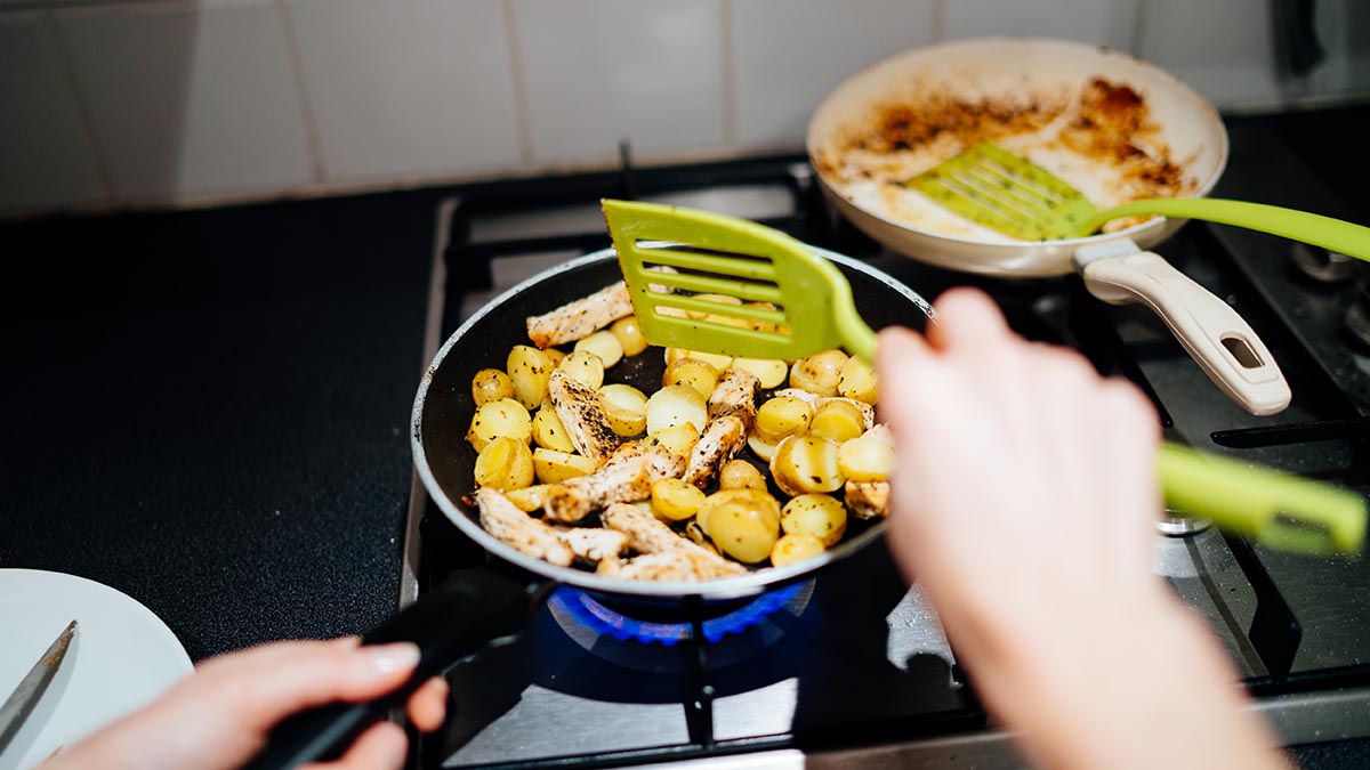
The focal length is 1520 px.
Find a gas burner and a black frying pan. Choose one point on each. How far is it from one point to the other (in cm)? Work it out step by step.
Gas burner: at (671, 615), depth ≈ 75.5 cm
Black frying pan: at (452, 479), depth ≈ 77.8 cm
Gap in the image plane ≈ 13.1 cm
Depth gap = 77.8 - 75.5 = 2.3 cm
Distance = sqrt(gap in the image plane^2 + depth gap^2) = sqrt(13.1^2 + 2.3^2) = 13.3 cm
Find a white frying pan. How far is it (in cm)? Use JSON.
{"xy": [1042, 145], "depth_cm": 105.3}
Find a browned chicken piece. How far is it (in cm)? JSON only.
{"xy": [670, 567], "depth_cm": 70.7}
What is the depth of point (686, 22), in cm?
107.8
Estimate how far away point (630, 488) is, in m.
0.771
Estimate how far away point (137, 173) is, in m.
1.126
